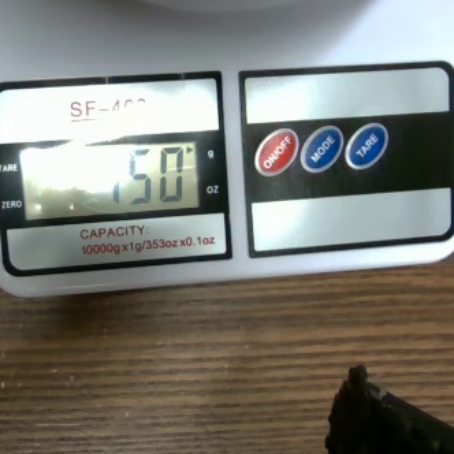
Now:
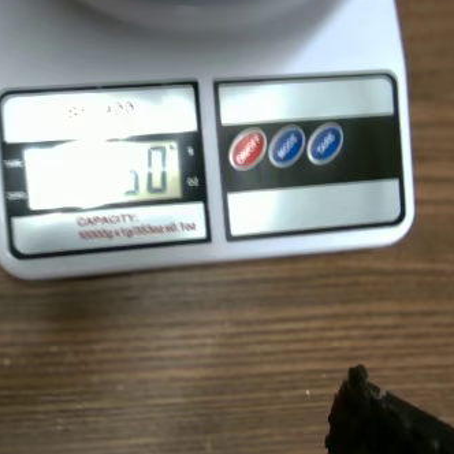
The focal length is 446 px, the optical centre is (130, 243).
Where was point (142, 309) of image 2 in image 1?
[153, 329]
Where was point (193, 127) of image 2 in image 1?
[214, 127]
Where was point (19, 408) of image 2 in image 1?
[16, 434]
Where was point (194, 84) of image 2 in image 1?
[217, 76]
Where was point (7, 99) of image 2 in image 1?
[2, 93]
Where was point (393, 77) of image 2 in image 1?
[449, 68]
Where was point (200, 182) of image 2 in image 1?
[220, 190]
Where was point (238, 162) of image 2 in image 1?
[265, 166]
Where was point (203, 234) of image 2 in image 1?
[222, 249]
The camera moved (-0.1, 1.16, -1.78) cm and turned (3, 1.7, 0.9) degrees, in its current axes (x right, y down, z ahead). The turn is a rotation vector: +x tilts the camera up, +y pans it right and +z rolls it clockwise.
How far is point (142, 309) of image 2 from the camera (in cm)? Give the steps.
In image 1: (153, 329)
Lens distortion: small
With the camera's turn undone = (153, 329) rotated by (-3, -1.7, -0.9) degrees = (141, 353)
Shift in y = 353 - 309 = 44 px
Pixels from centre = 353 - 243 = 110 px
Depth = (focal length * move down - pixels from centre * move ahead) / shift = (446 * 1.16 - 110 * (-1.78)) / 44 = (517.36 - (-195.8)) / 44 = 713.16 / 44 = 16.2 cm
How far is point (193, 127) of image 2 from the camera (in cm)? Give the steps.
In image 1: (214, 127)
Lens distortion: small
With the camera's turn undone = (214, 127) rotated by (-3, -1.7, -0.9) degrees = (198, 151)
Shift in y = 151 - 127 = 24 px
Pixels from centre = 151 - 243 = -92 px
Depth = (focal length * move down - pixels from centre * move ahead) / shift = (446 * 1.16 - (-92) * (-1.78)) / 24 = (517.36 - 163.76) / 24 = 353.6 / 24 = 14.7 cm
